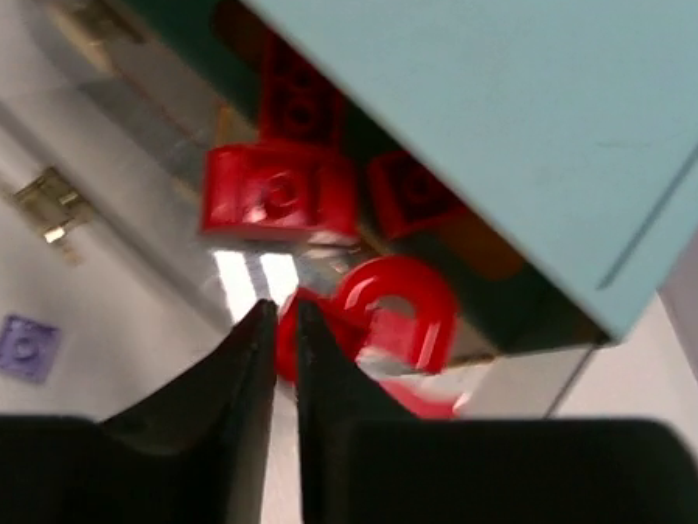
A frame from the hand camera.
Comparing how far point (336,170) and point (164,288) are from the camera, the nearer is point (336,170).
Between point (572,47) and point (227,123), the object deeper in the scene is point (227,123).
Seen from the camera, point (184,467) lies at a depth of 62 mm.
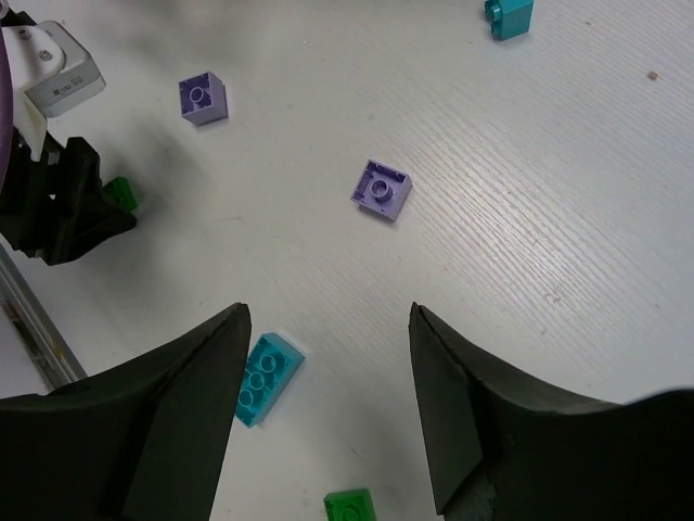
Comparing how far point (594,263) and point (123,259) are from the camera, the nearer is point (594,263).
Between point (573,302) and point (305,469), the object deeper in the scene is point (305,469).
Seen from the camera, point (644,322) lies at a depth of 264 mm.
